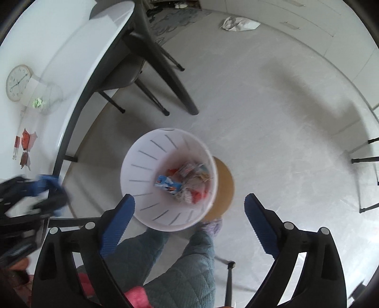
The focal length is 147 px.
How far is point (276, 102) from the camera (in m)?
0.796
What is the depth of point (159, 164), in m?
0.490
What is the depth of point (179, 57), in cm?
106.0
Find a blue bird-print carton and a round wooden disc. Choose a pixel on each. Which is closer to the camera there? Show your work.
Blue bird-print carton: pixel (168, 185), depth ≈ 49.1 cm
Round wooden disc: pixel (223, 185), depth ≈ 55.6 cm
Comparison: 49.1 < 55.6
Answer: blue bird-print carton
